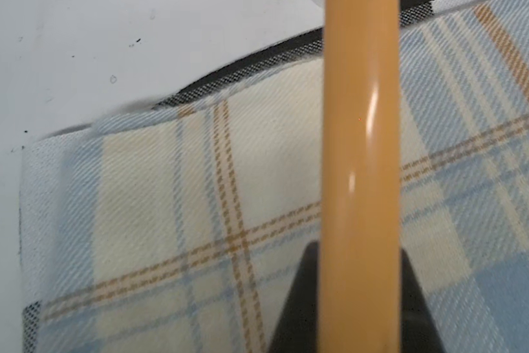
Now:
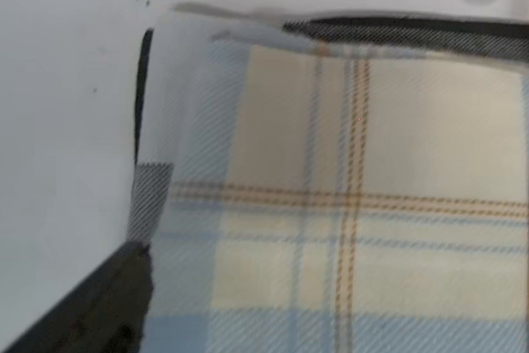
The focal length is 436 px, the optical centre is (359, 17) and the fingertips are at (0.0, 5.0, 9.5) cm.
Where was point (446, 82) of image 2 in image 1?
[307, 82]
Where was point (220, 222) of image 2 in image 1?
[97, 327]
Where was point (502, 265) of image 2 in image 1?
[428, 228]
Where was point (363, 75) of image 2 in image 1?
[223, 114]
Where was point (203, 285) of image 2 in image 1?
out of view
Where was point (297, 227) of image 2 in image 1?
[184, 296]
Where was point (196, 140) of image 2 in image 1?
[59, 253]
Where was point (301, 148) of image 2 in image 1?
[170, 212]
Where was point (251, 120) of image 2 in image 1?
[113, 208]
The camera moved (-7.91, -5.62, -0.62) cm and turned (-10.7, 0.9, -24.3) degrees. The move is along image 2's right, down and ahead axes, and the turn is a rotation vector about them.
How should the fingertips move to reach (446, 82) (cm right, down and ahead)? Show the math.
Match in image 1: (307, 82)
Lens distortion: small
Corrected for the turn = (307, 82) rotated by (10.7, -0.9, 24.3) degrees = (295, -26)
Disparity in x = 295 - 446 = -151 px
Pixels from centre = 295 - 359 = -64 px
Depth = (focal length * move right - pixels from centre * move ahead) / disparity = (436 * (-7.91) - (-64) * (-0.62)) / (-151) = (-3448.76 - 39.68) / (-151) = -3488.44 / (-151) = 23.1 cm
Right of the camera ≈ 4.6 cm
Down from the camera ≈ 3.2 cm
From the fingertips = (right, down, depth) - fingertips = (4.6, 3.2, 23.1) - (0.0, 5.0, 9.5) = (4.6, -1.8, 13.6) cm
Between the fingers? no
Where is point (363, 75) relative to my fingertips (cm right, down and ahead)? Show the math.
Match in image 1: (223, 114)
Lens distortion: small
Corrected for the turn = (223, 114) rotated by (10.7, -0.9, 24.3) degrees = (206, -31)
Disparity in x = 206 - 363 = -157 px
Pixels from centre = 206 - 359 = -153 px
Depth = (focal length * move right - pixels from centre * move ahead) / disparity = (436 * (-7.91) - (-153) * (-0.62)) / (-157) = (-3448.76 - 94.86) / (-157) = -3543.62 / (-157) = 22.6 cm
Right of the camera ≈ 0.2 cm
Down from the camera ≈ 2.8 cm
From the fingertips = (right, down, depth) - fingertips = (0.2, 2.8, 22.6) - (0.0, 5.0, 9.5) = (0.2, -2.2, 13.1) cm
Between the fingers? no
